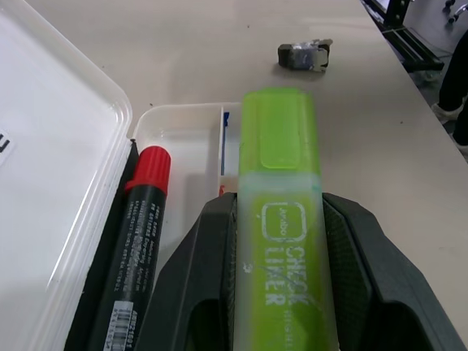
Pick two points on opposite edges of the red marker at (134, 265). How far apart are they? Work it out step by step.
Actual size ≈ 1.7 cm
Edges: (112, 260), (155, 270)
Size in the image = √((155 - 112)² + (270 - 260)²) = 44 px
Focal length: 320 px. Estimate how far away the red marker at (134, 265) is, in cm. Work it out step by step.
Distance from the camera = focal length · actual size / size in the image = 320 · 1.7 / 44 = 12.4 cm
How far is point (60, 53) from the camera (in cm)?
16.2
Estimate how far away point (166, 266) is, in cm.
6.6
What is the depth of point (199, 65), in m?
0.257
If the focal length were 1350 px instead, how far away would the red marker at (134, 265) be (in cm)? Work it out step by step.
Distance from the camera = focal length · actual size / size in the image = 1350 · 1.7 / 44 = 52.2 cm
